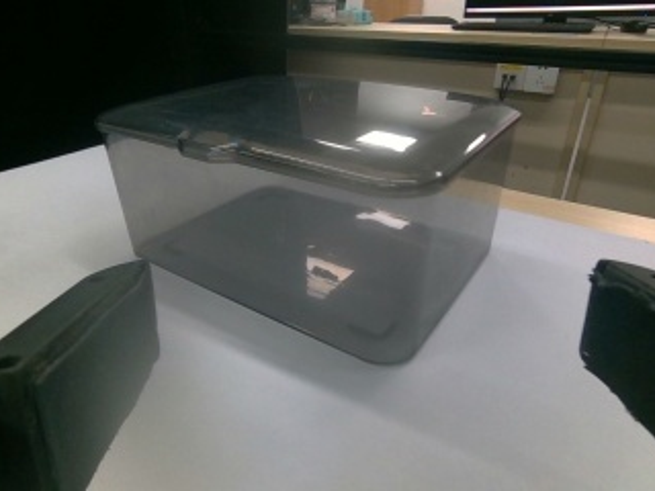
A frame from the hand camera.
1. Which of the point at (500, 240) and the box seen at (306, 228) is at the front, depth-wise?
box seen at (306, 228)
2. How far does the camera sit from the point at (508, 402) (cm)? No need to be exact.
20
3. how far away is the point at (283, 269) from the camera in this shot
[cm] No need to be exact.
24
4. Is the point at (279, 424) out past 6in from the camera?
Yes.
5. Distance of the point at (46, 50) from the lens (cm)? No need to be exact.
94
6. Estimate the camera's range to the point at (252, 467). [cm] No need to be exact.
18
